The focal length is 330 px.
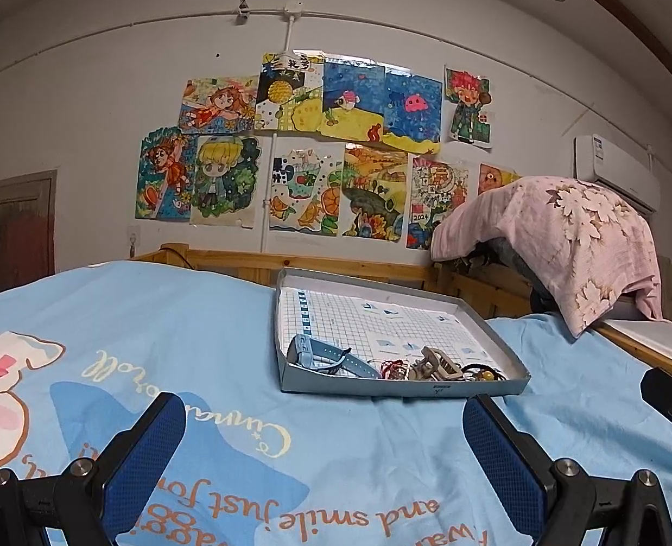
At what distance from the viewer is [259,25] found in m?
1.106

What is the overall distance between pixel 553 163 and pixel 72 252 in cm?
231.5

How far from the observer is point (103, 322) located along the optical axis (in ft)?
0.956

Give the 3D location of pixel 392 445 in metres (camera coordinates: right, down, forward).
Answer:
(0.055, 0.163, 0.284)

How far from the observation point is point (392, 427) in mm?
312

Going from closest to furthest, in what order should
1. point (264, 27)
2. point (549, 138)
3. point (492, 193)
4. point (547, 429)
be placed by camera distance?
point (547, 429) → point (492, 193) → point (264, 27) → point (549, 138)

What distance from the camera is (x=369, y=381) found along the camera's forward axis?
0.340 metres

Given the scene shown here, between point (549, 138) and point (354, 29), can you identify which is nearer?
point (354, 29)

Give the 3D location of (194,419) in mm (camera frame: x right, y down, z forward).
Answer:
(-120, 122, 245)

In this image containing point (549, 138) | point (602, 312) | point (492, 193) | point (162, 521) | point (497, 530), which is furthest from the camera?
point (549, 138)

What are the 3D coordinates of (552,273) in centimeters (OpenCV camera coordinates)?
(47.5, -0.8, 62.3)

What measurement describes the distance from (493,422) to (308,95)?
1.339 meters

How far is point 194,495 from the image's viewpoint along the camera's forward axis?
0.547ft

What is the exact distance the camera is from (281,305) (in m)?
0.488

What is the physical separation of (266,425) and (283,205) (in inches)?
41.55

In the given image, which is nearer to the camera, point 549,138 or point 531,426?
point 531,426

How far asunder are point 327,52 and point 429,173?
660mm

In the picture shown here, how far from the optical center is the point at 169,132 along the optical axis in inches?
44.78

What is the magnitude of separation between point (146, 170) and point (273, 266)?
0.666 meters

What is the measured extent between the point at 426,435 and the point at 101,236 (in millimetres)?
1420

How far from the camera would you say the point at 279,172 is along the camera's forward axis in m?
1.223

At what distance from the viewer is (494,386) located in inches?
15.00
